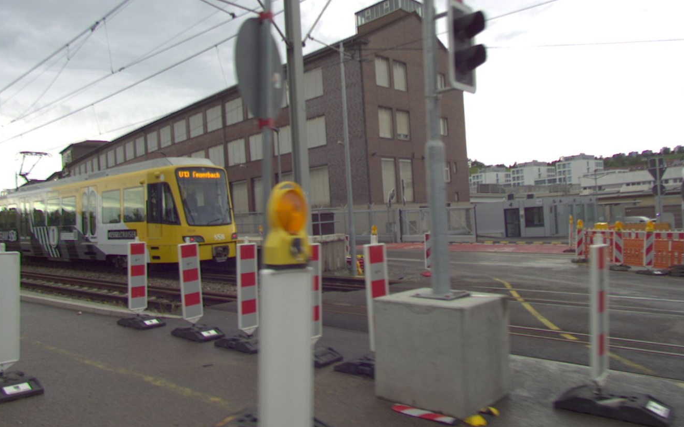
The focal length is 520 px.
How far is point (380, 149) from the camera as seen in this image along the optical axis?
4457 cm

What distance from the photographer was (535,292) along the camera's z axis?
10560 millimetres

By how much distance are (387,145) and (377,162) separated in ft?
7.00

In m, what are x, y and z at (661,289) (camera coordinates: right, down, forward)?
(6.32, 1.46, 10.43)

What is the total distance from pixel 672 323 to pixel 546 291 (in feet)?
11.5

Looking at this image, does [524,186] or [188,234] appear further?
[524,186]

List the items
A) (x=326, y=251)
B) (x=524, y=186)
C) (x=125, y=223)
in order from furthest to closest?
(x=524, y=186), (x=125, y=223), (x=326, y=251)

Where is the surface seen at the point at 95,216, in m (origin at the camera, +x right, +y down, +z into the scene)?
(-9.16, 0.10, 19.06)

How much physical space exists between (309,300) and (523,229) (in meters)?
31.8

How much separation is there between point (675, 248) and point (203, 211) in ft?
48.9

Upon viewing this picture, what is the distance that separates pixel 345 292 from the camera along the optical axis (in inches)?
470

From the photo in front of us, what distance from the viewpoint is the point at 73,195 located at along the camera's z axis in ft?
67.1

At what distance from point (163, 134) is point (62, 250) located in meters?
49.5

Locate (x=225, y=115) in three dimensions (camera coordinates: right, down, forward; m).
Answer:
(-12.97, -10.61, 57.35)

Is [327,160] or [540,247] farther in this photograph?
[327,160]

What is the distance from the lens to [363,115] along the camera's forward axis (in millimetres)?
43411

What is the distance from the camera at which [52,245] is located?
22.0 m

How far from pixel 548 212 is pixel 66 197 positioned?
3069 centimetres

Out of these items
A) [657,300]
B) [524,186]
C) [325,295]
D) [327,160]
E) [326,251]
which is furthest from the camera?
[524,186]

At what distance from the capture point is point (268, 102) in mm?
3000

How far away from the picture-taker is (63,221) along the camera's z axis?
70.5 ft

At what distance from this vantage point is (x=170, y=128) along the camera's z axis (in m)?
66.2
